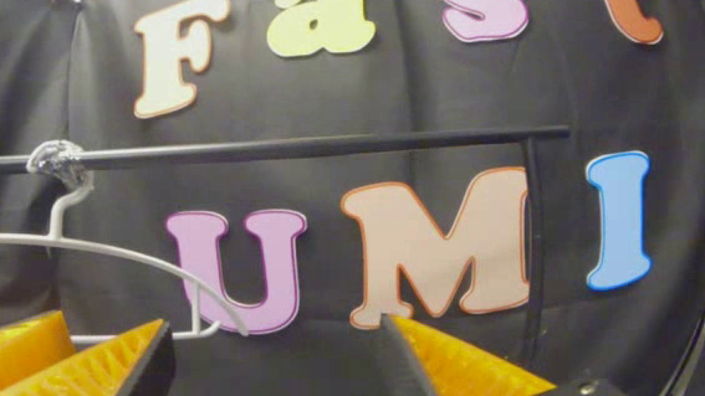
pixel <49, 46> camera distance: 0.758 m
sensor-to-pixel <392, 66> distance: 0.765 m
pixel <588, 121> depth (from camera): 0.722 m
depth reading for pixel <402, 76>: 0.761 m
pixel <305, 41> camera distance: 0.789 m
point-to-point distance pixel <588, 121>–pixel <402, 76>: 0.422 m
